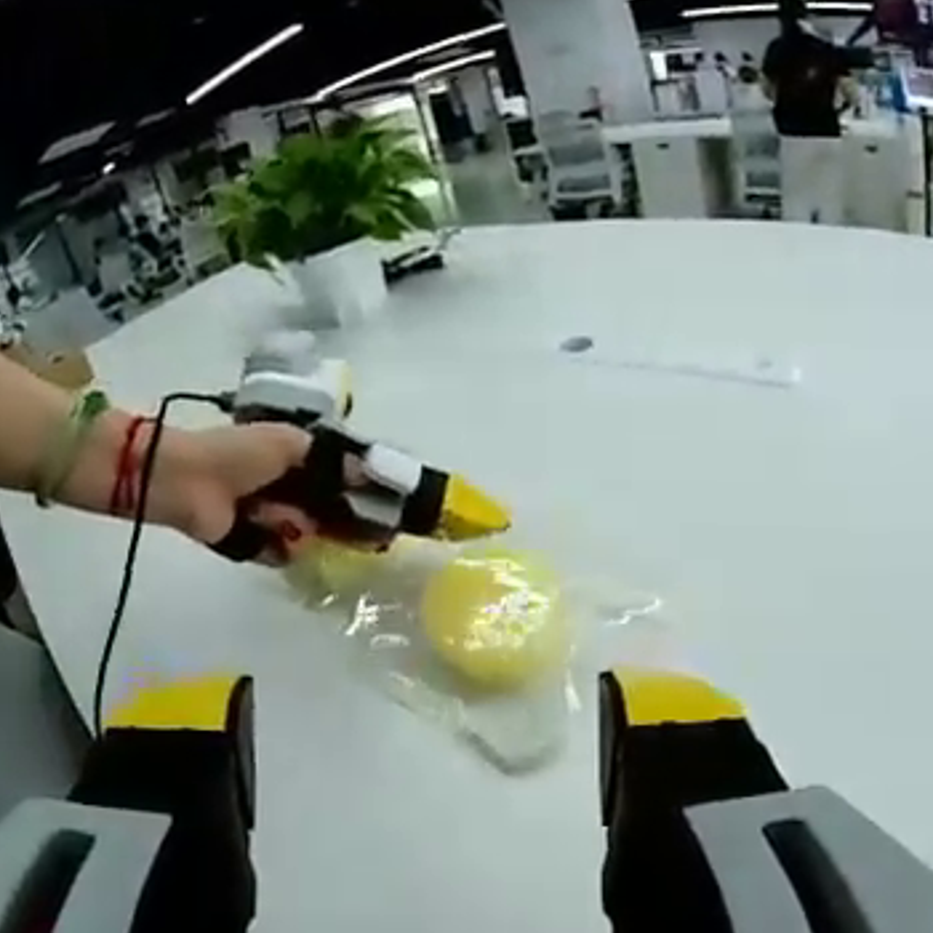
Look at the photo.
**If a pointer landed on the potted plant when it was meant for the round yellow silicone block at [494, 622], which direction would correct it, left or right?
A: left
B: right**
B

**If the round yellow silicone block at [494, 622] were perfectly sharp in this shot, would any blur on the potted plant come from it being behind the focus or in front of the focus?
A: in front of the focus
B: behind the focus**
B

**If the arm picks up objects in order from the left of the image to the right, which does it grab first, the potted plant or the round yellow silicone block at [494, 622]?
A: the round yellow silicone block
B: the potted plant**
B

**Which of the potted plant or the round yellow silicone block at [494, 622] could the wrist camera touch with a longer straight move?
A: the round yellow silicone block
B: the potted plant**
B

